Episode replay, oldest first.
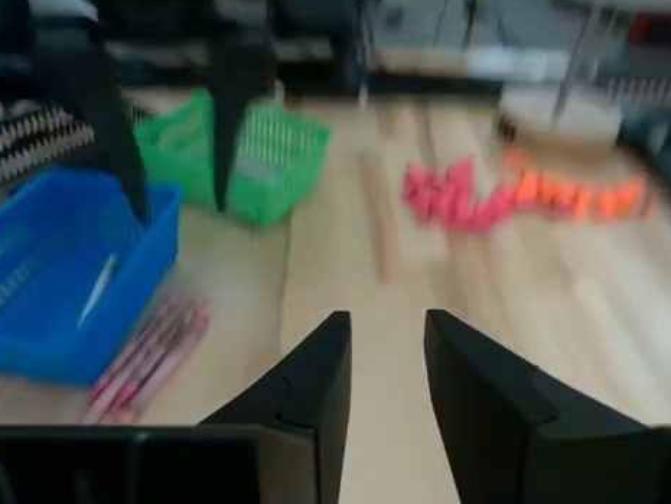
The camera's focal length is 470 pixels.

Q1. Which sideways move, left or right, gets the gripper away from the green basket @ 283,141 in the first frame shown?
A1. right

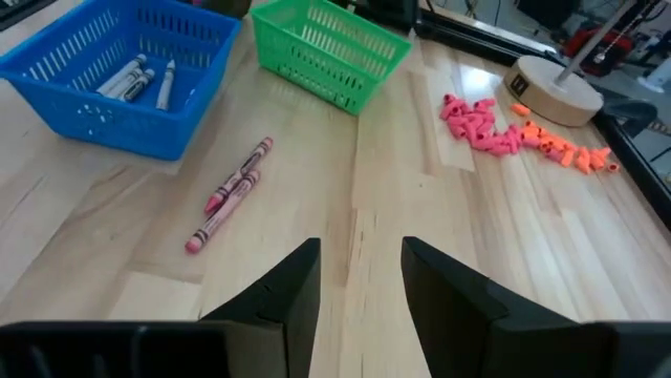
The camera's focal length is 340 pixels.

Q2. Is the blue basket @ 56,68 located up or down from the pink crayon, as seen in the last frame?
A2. up

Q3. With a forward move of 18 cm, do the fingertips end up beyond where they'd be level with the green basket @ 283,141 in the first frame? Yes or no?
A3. no

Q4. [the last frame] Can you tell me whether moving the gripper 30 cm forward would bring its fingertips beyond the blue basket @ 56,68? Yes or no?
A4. yes

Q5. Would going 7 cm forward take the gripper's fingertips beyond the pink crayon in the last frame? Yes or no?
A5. no

